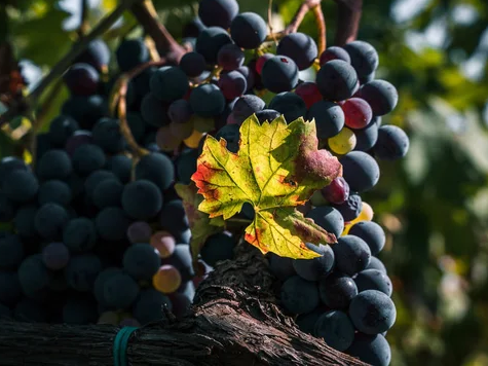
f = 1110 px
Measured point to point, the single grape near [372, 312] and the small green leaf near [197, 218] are 7.2 centimeters apart.
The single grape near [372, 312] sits 34.5 centimeters from the camera.
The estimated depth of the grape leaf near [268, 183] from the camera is 34.5 centimeters.
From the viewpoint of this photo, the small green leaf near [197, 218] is 38.2 centimeters away.
